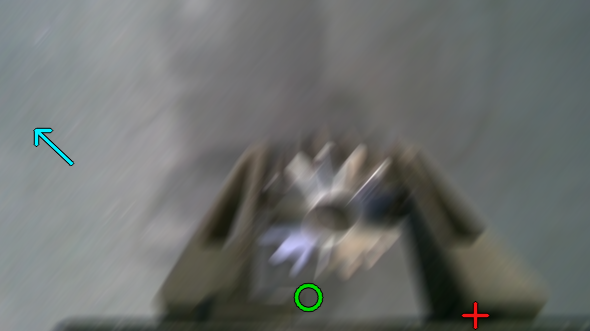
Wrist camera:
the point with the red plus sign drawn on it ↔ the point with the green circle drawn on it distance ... 126 mm
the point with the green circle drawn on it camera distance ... 176 mm
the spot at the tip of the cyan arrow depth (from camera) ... 116 mm
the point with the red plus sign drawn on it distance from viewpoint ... 63 mm
